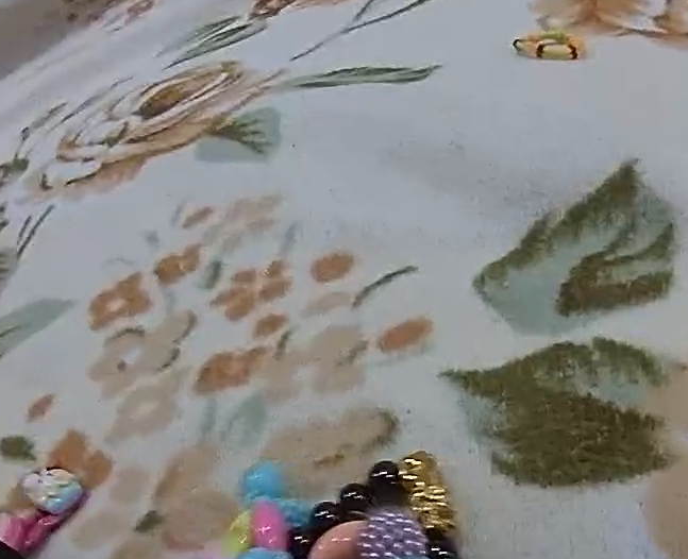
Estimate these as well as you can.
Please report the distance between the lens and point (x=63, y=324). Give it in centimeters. ~23.8 centimeters
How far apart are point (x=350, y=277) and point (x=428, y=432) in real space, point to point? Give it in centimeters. ~6.4 centimeters
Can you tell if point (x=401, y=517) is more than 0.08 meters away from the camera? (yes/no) Yes
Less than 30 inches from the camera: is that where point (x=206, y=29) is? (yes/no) Yes
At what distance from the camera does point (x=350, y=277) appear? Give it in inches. ~7.6 inches
